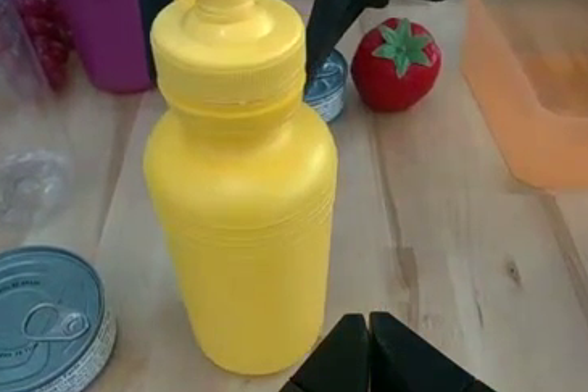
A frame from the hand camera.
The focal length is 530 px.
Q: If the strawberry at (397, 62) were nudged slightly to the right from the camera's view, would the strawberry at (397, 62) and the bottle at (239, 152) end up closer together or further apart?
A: further apart
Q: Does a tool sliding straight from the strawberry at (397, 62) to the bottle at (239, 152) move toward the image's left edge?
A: yes
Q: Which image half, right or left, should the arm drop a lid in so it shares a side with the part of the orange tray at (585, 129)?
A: right
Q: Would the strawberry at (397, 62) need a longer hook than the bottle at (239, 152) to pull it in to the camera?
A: yes
